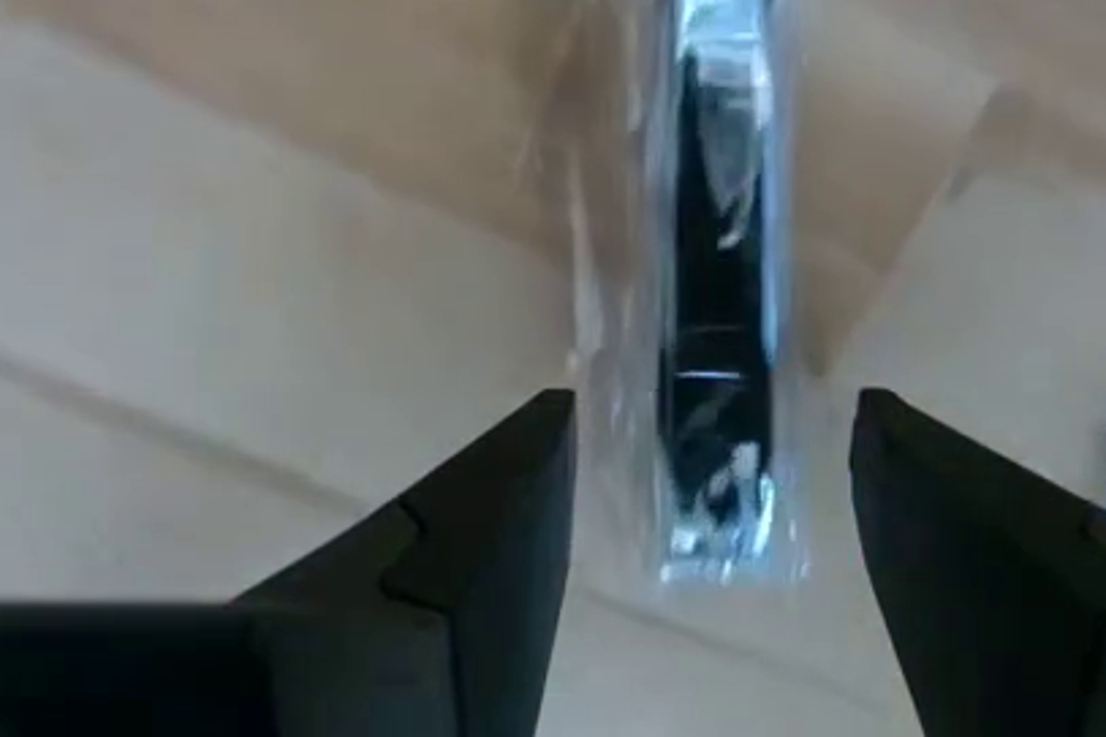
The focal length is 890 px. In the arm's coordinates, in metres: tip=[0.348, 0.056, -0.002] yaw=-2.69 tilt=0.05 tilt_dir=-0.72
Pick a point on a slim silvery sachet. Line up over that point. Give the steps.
Slim silvery sachet: at (710, 273)
Where the gripper would land: (715, 422)
Error right in the image ≈ -0.001 m
Error up in the image ≈ 0.018 m
Image right, in the arm's axes = (cos(yaw), sin(yaw)) = (cos(-2.69), sin(-2.69)) = (-0.900, -0.436)
Image up, in the arm's axes = (-sin(yaw), cos(yaw)) = (0.436, -0.900)
Move = error right · image right + error up · image up = -0.001 · (-0.900, -0.436) + 0.018 · (0.436, -0.900) = (0.009, -0.016) m
Target = tip + move = (0.348, 0.056) + (0.009, -0.016) = (0.357, 0.040) m
Length of the move = √(0.009² + (-0.016)²) = 0.018 m
Lined up already (within 0.02 m)? 0.018 < 0.02, so yes
